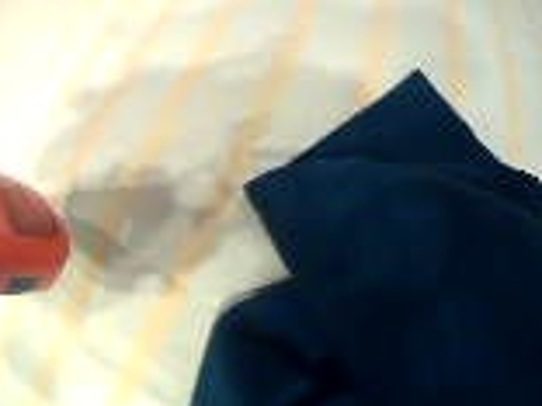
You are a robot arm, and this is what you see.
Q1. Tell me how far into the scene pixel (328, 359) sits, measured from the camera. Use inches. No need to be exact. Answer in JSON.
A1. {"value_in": 5}

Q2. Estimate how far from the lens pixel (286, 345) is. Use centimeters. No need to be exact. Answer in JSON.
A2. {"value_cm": 13}

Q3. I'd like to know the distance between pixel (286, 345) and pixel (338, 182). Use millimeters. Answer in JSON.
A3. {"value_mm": 87}

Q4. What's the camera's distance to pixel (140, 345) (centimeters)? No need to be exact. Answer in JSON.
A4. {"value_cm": 15}

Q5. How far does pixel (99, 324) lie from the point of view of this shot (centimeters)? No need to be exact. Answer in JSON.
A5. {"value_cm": 15}

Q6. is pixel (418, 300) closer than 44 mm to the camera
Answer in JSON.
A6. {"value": false}

